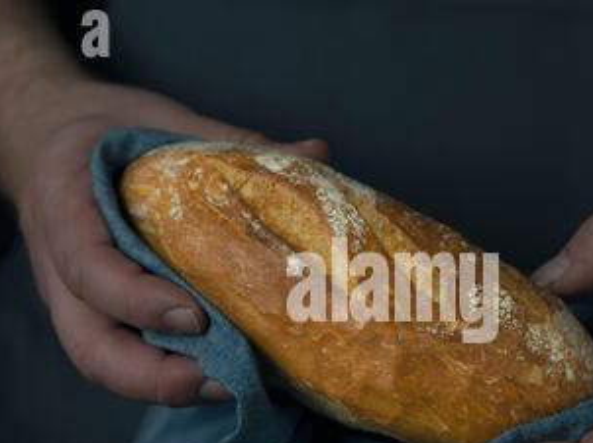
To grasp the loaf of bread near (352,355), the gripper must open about 10.9 cm.
